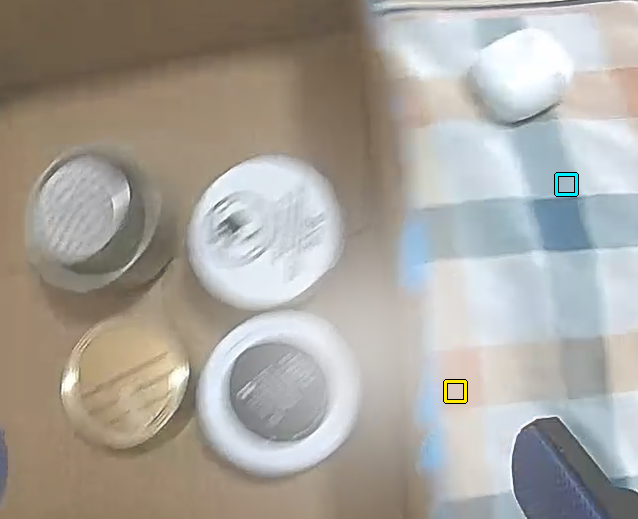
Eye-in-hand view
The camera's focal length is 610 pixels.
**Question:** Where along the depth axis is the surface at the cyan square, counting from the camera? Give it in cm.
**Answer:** The surface at the cyan square sits about 31.2 cm away.

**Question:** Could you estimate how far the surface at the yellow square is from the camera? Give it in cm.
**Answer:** Approximately 29.6 cm.

